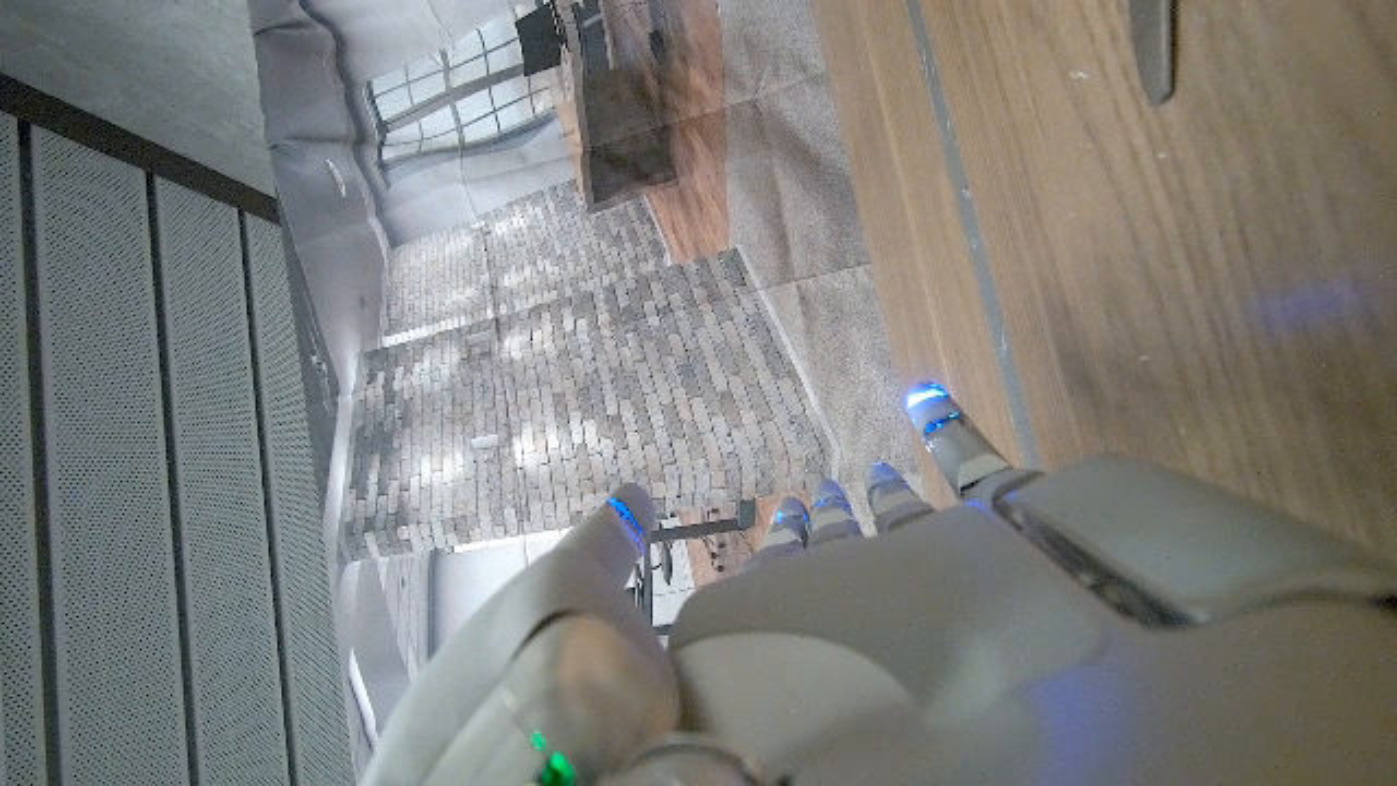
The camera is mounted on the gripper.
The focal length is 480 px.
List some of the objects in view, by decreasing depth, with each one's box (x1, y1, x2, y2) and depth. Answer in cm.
- grey perforated panel: [247, 216, 354, 786], 134.2 cm
- grey perforated panel: [157, 181, 288, 784], 118.7 cm
- window: [369, 4, 554, 168], 68.4 cm

